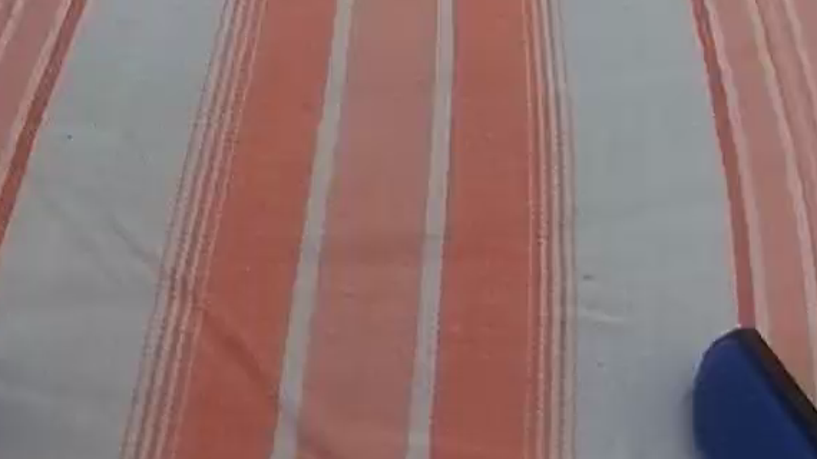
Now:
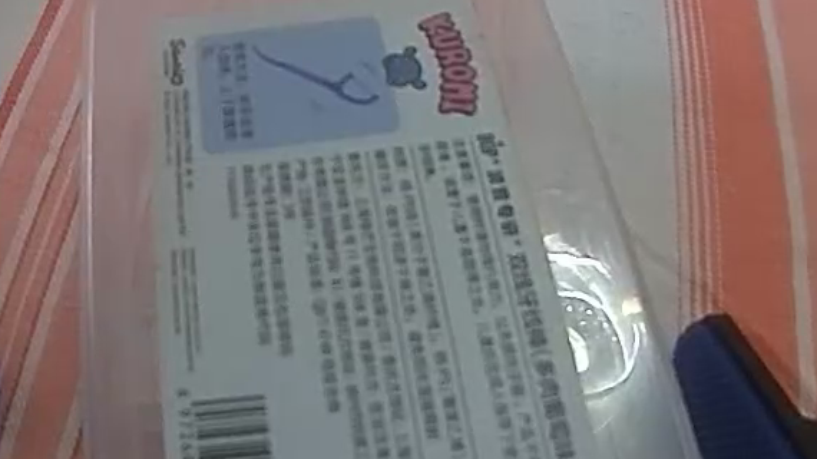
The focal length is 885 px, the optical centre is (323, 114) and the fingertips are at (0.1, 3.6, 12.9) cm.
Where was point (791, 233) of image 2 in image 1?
[306, 230]
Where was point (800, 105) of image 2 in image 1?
[358, 91]
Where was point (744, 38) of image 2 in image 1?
[310, 24]
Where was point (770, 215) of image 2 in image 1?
[284, 212]
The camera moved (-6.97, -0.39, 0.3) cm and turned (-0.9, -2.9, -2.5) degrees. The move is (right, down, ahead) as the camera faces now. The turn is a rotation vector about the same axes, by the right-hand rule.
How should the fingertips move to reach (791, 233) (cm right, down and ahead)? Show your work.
In image 1: (306, 230)
Lens distortion: too large to triangulate
Depth by eye: about 12.3 cm
Right of the camera: about 7.3 cm
Down from the camera: about 1.8 cm
Offset = (right, down, depth) - fingertips = (7.3, 1.8, 12.3) - (0.1, 3.6, 12.9) = (7.2, -1.8, -0.6) cm
Between the fingers? no
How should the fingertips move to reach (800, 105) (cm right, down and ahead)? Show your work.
In image 1: (358, 91)
Lens distortion: too large to triangulate
Depth by eye: about 13.7 cm
Right of the camera: about 8.3 cm
Down from the camera: about -0.2 cm
Offset = (right, down, depth) - fingertips = (8.3, -0.2, 13.7) - (0.1, 3.6, 12.9) = (8.2, -3.8, 0.8) cm
Between the fingers? no
